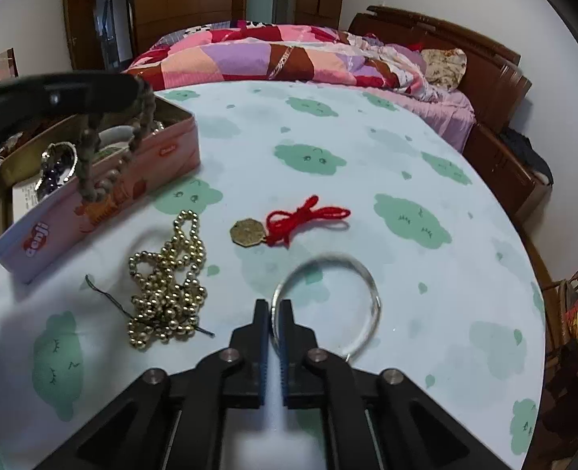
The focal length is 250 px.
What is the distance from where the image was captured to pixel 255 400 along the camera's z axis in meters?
0.064

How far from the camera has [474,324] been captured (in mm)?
126

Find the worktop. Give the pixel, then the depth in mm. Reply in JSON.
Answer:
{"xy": [358, 132], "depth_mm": 261}

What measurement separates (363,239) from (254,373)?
0.121m

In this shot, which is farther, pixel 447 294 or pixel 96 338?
pixel 447 294

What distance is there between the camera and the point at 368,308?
0.134m

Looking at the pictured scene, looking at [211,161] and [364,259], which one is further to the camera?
[211,161]

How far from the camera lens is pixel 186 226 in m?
0.157

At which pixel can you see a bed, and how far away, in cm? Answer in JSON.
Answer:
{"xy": [298, 55], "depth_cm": 78.7}

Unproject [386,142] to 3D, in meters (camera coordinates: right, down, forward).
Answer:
(0.114, -0.107, 0.255)

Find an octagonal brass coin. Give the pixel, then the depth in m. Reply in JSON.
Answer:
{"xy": [247, 233], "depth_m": 0.161}

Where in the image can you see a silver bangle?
(370, 292)

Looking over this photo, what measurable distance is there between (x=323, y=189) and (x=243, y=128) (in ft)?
0.400

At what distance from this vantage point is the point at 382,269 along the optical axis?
15.2 centimetres

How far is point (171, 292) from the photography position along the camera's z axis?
122 millimetres

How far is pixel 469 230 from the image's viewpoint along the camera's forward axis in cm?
18.1

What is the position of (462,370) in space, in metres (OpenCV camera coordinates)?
(0.110, 0.081, 0.106)

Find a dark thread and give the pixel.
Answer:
[110,296]

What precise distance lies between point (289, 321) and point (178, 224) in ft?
0.339

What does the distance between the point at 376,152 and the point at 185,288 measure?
8.67 inches

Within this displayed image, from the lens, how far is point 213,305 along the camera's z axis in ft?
0.414

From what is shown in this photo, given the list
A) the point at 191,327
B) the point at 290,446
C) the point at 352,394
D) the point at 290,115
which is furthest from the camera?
the point at 290,115

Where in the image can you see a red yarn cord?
[306,218]
